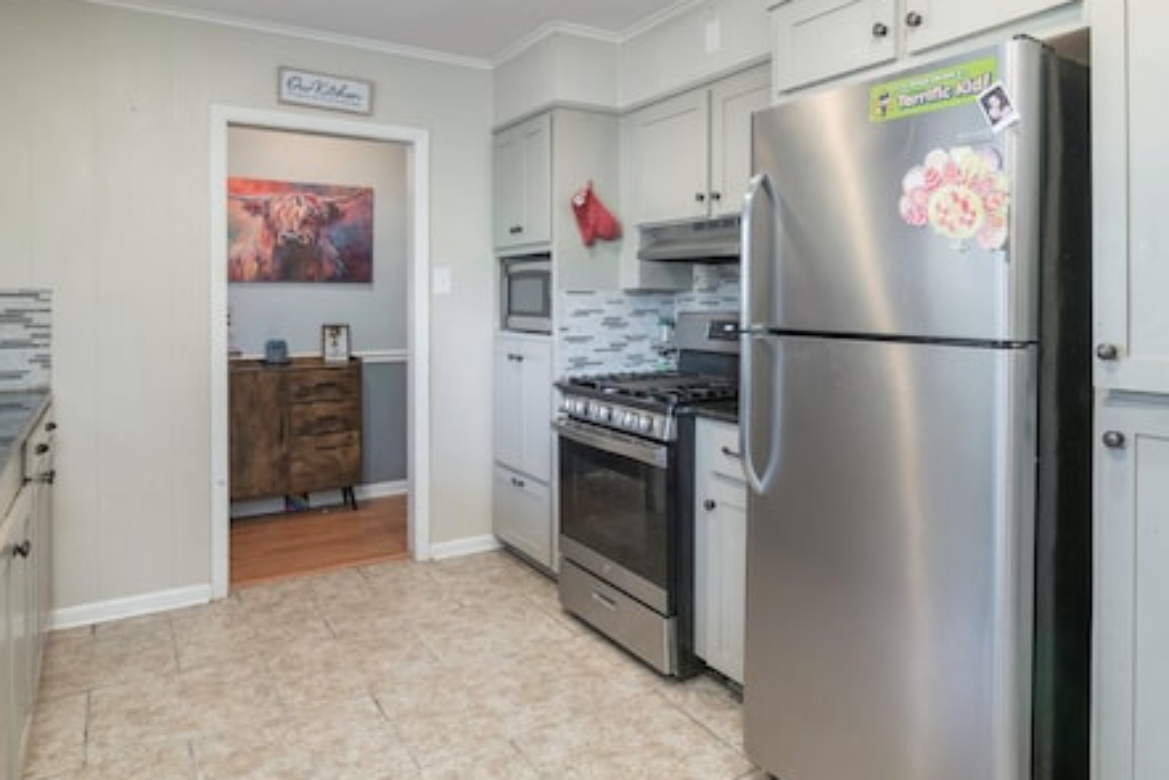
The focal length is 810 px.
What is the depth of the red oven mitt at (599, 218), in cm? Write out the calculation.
Endpoints: (588, 181), (611, 242)
True span ≈ 28.7 cm
Apparent span = √((611 − 588)² + (242 − 181)²) = 65 px
Depth = focal length × true span ÷ apparent span = 810 × 28.7 ÷ 65 = 357.6 cm
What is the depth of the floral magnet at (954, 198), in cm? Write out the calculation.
Endpoints: (898, 199), (1009, 199)
True span ≈ 21.5 cm
Apparent span = 1009 − 898 = 111 px
Depth = focal length × true span ÷ apparent span = 810 × 21.5 ÷ 111 = 156.9 cm
